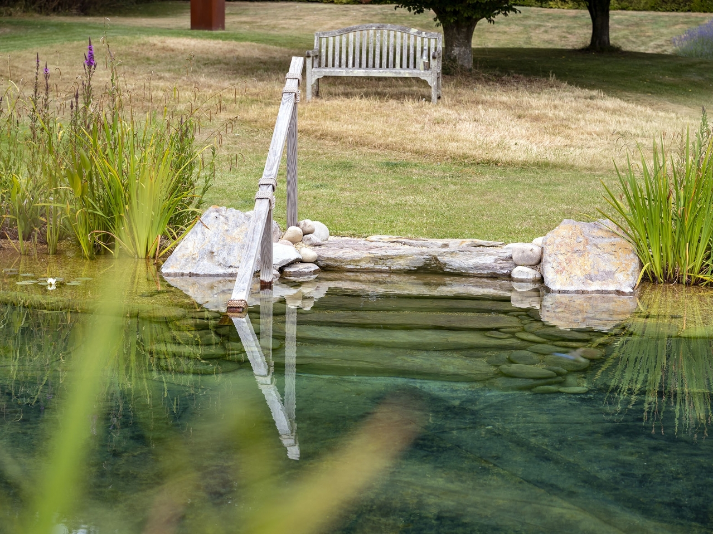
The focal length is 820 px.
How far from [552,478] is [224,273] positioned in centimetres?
309

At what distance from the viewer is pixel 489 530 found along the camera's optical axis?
2.44 m

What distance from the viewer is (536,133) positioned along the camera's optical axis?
1071 cm

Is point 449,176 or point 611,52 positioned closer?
point 449,176

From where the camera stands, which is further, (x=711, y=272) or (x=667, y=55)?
(x=667, y=55)

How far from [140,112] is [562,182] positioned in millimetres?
5744

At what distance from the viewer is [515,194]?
25.5 feet

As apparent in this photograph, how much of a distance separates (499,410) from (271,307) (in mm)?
1777

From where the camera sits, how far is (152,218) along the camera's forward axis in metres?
5.52

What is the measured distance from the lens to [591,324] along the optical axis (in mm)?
4461

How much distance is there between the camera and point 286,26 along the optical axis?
23.8 metres

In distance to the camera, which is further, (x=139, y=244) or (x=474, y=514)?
(x=139, y=244)

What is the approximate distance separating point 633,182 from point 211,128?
6379 millimetres

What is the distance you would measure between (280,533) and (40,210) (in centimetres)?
417

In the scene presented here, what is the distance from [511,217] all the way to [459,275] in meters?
1.53

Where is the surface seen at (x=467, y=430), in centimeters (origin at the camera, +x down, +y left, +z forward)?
(63, -43, 313)

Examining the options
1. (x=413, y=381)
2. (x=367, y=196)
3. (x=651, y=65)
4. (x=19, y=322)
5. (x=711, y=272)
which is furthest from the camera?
(x=651, y=65)

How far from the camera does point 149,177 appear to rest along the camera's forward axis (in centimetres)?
535

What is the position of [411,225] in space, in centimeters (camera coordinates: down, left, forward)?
(-33, -44, 652)

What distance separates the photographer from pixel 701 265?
528 cm

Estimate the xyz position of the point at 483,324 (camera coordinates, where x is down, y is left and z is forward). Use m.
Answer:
(0.31, -0.69, 4.41)

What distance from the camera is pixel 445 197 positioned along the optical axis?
297 inches

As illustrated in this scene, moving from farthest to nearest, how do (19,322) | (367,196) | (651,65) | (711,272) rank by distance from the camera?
(651,65) > (367,196) > (711,272) > (19,322)
